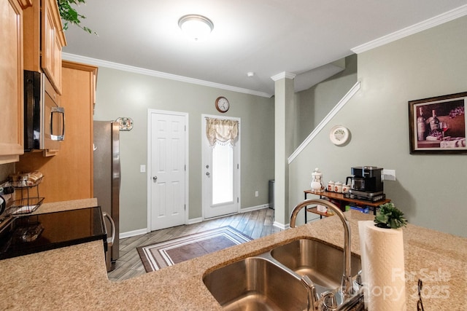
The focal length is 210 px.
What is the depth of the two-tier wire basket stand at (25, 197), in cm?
161.3
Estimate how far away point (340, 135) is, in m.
3.014
